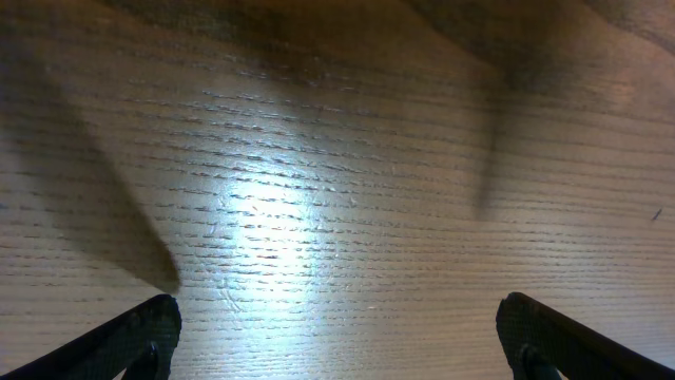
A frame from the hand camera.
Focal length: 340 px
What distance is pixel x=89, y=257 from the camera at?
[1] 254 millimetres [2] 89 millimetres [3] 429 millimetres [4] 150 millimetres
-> 2
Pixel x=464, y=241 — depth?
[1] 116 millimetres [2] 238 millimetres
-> 1
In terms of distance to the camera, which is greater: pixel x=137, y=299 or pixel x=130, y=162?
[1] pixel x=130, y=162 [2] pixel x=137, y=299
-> 2
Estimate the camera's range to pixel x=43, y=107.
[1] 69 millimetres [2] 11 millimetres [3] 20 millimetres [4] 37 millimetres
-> 1
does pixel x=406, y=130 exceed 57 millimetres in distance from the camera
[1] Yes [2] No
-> 1
